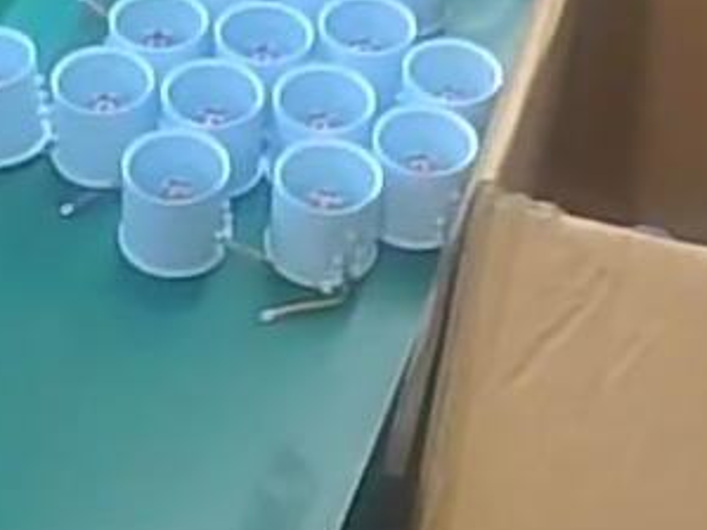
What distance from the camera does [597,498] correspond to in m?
0.588

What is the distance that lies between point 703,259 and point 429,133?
0.829 feet

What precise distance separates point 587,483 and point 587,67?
0.479 m

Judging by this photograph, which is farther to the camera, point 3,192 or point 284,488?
point 3,192

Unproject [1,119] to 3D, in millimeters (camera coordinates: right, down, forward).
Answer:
(-184, -76, 807)

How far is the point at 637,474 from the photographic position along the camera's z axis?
584 millimetres

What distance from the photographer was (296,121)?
800 mm

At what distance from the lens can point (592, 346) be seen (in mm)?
577

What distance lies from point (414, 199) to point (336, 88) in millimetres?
73

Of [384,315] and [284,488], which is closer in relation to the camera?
[284,488]

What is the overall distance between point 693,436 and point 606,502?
1.60 inches

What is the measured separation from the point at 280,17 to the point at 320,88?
63 millimetres

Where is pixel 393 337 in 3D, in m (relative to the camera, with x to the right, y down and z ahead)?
(0.019, 0.035, 0.756)

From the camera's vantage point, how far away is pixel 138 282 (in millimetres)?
772

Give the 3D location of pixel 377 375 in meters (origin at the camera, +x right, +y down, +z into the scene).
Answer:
(0.011, 0.052, 0.742)

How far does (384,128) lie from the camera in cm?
79.0

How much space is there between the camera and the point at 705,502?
1.909 ft

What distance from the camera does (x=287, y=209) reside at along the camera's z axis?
76.5 cm

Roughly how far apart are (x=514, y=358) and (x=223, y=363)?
20.9cm

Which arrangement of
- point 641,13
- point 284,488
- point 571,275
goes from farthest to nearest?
point 641,13 → point 284,488 → point 571,275

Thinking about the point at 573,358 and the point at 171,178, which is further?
the point at 171,178

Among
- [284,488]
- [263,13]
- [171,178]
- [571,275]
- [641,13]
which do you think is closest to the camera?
[571,275]

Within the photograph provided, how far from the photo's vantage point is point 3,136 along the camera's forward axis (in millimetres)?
809
